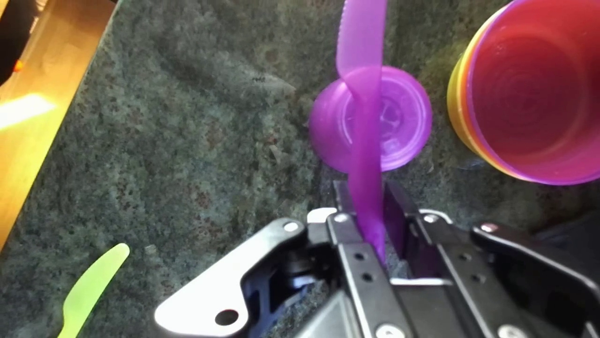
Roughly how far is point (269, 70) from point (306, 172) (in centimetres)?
8.4

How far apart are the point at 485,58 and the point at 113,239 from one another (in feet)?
1.03

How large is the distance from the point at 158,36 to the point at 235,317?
23.9 centimetres

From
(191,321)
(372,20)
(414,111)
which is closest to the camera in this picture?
(191,321)

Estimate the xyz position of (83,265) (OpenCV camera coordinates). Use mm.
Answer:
(-177, 77, 278)

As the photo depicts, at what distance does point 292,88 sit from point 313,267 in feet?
0.64

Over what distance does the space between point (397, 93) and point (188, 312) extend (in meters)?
0.15

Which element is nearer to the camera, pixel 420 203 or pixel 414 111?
pixel 414 111

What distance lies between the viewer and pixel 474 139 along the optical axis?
0.22 m

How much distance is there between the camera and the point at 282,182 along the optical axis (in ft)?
0.89

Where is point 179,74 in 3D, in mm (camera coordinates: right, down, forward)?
(-95, -74, 264)

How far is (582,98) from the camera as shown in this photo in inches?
9.72

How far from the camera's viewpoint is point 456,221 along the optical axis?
13.3 cm

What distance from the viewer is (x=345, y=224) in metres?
0.12

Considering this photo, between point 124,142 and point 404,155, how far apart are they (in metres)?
0.21

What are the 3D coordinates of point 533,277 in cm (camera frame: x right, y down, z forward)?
(7.7, 3.6, 11.5)

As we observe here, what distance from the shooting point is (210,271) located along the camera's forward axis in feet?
0.33

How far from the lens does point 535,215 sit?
0.27m

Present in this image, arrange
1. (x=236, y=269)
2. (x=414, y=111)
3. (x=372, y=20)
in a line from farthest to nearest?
(x=414, y=111), (x=372, y=20), (x=236, y=269)

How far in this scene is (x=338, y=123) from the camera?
7.28 inches

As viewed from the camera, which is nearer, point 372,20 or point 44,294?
point 372,20

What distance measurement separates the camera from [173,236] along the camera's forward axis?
0.904 ft

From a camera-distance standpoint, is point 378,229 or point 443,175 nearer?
point 378,229
